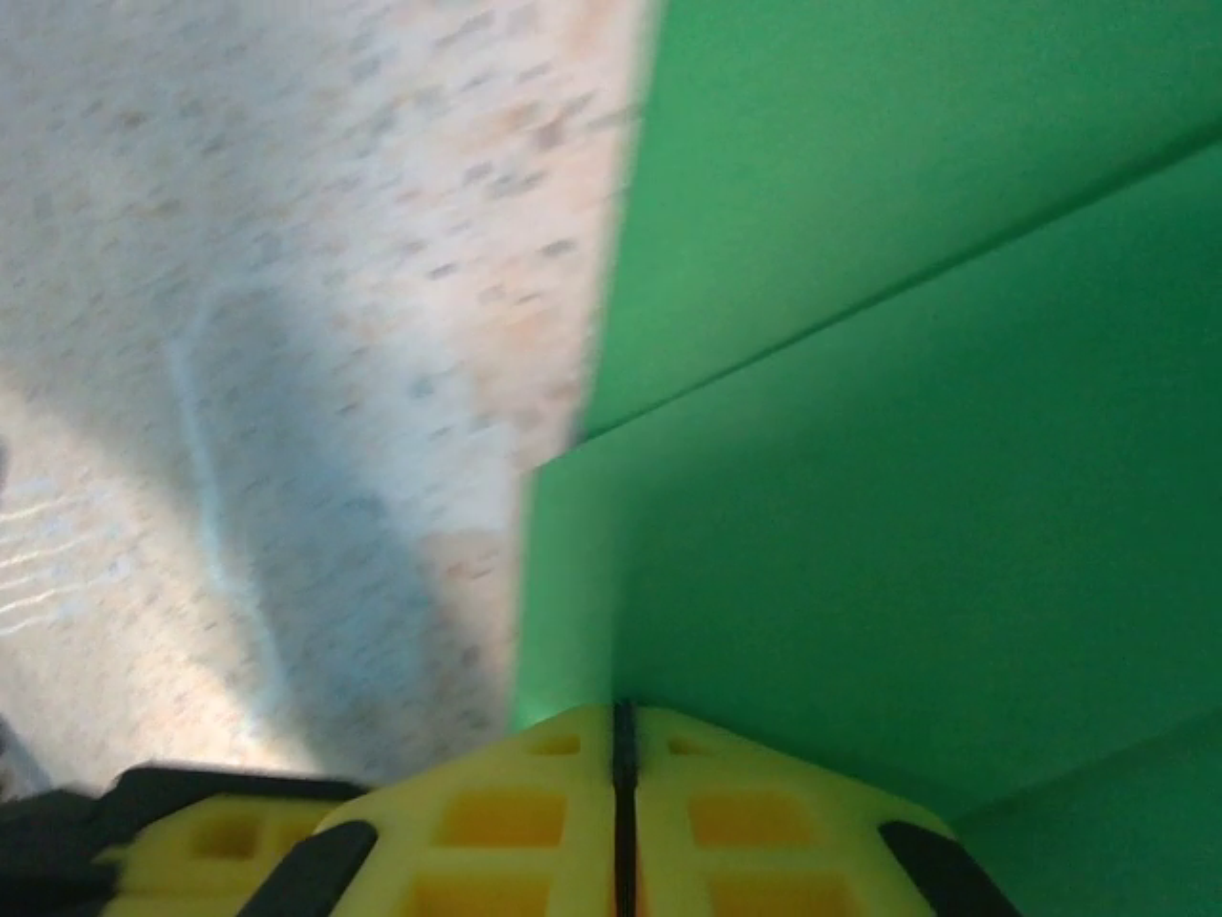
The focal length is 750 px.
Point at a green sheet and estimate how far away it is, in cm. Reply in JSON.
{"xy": [909, 553], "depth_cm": 6.7}
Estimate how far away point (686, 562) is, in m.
0.082
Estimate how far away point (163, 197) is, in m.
0.142
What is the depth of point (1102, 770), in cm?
6.2
